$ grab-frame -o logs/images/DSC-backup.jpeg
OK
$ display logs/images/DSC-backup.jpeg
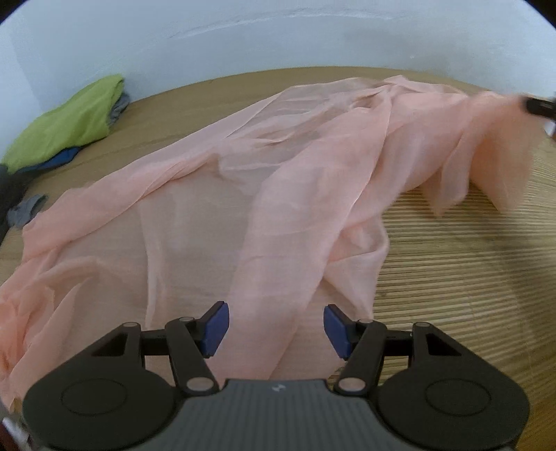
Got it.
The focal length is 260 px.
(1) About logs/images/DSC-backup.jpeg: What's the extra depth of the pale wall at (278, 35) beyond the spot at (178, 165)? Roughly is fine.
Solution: 17 centimeters
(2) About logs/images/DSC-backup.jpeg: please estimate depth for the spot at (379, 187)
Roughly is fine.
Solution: 24 centimeters
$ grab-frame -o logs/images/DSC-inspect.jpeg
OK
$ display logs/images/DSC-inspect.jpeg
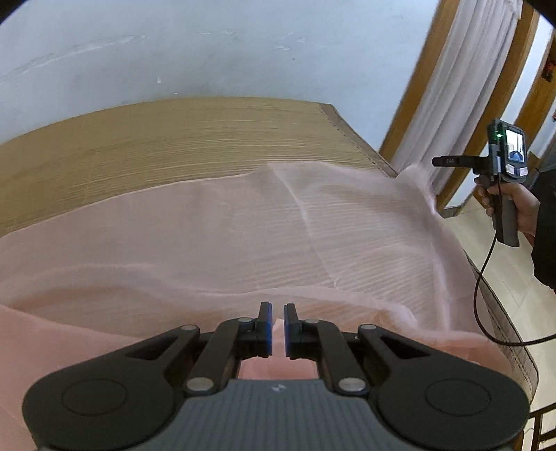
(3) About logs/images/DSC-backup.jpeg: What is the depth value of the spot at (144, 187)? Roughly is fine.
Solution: 32 centimeters
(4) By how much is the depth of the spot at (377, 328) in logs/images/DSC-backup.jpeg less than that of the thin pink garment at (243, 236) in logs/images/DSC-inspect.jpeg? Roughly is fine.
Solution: 20 centimeters
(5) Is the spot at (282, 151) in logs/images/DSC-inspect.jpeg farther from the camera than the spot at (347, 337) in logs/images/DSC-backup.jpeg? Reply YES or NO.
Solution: YES
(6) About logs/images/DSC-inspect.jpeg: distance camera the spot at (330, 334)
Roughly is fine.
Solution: 9 centimeters
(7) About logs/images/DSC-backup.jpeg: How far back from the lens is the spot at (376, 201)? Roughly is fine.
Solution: 24 centimeters
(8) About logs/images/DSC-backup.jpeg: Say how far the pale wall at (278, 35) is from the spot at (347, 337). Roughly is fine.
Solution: 70 centimeters
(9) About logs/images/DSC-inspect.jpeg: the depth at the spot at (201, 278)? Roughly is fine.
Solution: 24 centimeters
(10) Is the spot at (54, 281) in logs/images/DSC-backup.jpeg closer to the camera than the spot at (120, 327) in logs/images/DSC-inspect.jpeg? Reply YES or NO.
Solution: NO
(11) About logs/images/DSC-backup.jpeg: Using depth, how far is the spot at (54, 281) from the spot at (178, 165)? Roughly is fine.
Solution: 24 centimeters
